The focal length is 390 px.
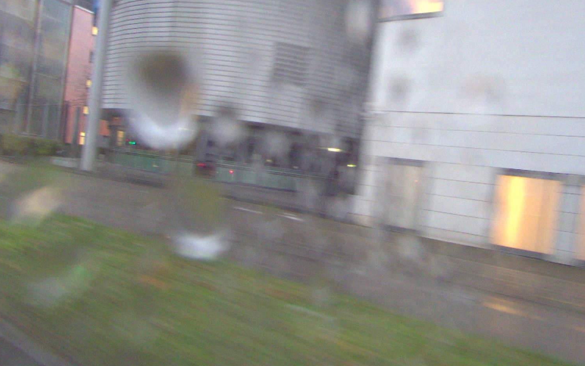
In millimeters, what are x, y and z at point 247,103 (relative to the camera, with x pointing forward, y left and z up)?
(20100, 2284, 3898)

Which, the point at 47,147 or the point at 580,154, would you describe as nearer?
the point at 580,154

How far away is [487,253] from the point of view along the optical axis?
9.65 meters

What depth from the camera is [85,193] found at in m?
12.5

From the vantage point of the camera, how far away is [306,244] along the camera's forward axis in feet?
26.0

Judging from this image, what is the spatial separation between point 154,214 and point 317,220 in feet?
15.8

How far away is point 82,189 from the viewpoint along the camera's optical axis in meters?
13.4

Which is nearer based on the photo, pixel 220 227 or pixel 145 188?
pixel 220 227

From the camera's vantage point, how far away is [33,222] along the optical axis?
6679 millimetres

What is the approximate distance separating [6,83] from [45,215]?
49.6 meters

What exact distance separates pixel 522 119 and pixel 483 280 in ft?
17.6

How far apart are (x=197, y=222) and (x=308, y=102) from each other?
40.0 feet

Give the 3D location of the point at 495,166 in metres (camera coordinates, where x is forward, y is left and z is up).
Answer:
(10.08, -5.53, 0.42)

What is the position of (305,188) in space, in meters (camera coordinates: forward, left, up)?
(21.84, -0.74, -0.31)

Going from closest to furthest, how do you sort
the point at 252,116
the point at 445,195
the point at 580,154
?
the point at 580,154 → the point at 445,195 → the point at 252,116

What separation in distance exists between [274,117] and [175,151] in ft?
21.0

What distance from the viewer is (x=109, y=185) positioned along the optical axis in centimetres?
1560

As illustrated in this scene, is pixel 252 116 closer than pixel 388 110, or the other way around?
pixel 388 110

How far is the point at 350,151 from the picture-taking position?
2276 centimetres

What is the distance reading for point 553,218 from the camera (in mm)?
9294

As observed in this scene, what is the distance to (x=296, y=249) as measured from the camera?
24.2ft

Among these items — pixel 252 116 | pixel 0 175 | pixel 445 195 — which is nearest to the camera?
pixel 445 195

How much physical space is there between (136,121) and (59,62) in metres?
35.4
